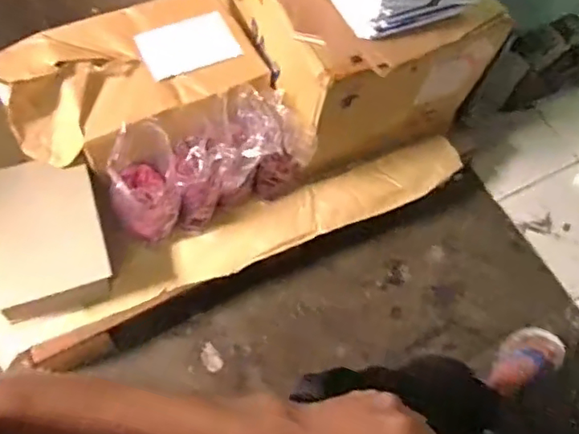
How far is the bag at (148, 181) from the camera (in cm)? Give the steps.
Opposite edges: (132, 124), (153, 242)
Physical span ≈ 24.8 cm
Apparent span = √((153 − 132)² + (242 − 124)²) = 120 px
Focal length ≈ 570 px
Distance = focal length × physical span ÷ apparent span = 570 × 24.8 ÷ 120 = 117.8 cm
